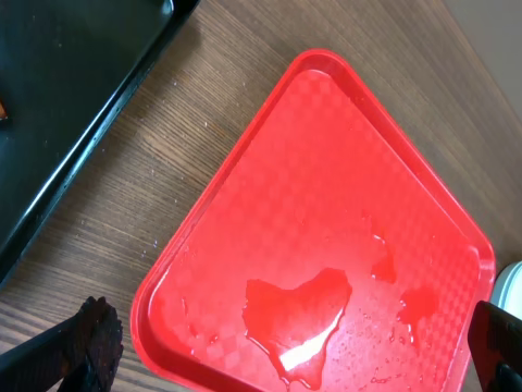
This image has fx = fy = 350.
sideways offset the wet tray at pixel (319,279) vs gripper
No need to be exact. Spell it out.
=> right by two centimetres
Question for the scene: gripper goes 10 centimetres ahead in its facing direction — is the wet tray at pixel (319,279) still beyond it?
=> yes
